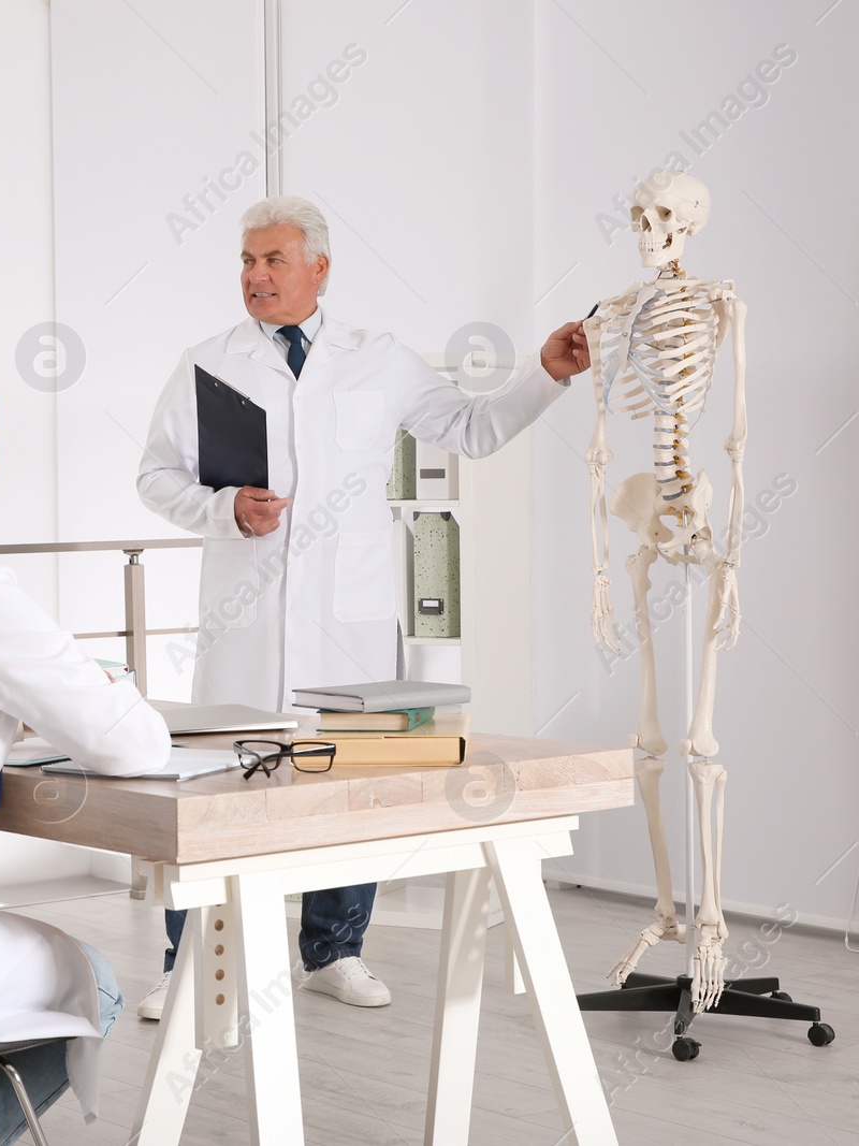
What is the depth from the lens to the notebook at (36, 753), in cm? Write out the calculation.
Edges: (4, 764), (69, 757)
Actual size parallel to the image plane ≈ 8.2 cm
Apparent size = √((69 − 4)² + (764 − 757)²) = 65 px
Focal length ≈ 1610 px
Distance = focal length × actual size / apparent size = 1610 × 8.2 / 65 = 203.1 cm
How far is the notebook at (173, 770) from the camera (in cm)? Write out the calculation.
Edges: (41, 766), (241, 766)
Actual size parallel to the image plane ≈ 23.5 cm
Apparent size = 241 − 41 = 200 px
Distance = focal length × actual size / apparent size = 1610 × 23.5 / 200 = 189.2 cm
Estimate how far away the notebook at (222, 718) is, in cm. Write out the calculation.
Edges: (163, 717), (298, 723)
Actual size parallel to the image plane ≈ 18.5 cm
Apparent size = √((298 − 163)² + (723 − 717)²) = 135 px
Distance = focal length × actual size / apparent size = 1610 × 18.5 / 135 = 220.6 cm
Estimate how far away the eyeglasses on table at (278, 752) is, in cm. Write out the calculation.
Edges: (239, 759), (336, 753)
Actual size parallel to the image plane ≈ 11.4 cm
Apparent size = √((336 − 239)² + (759 − 753)²) = 97 px
Distance = focal length × actual size / apparent size = 1610 × 11.4 / 97 = 189.2 cm
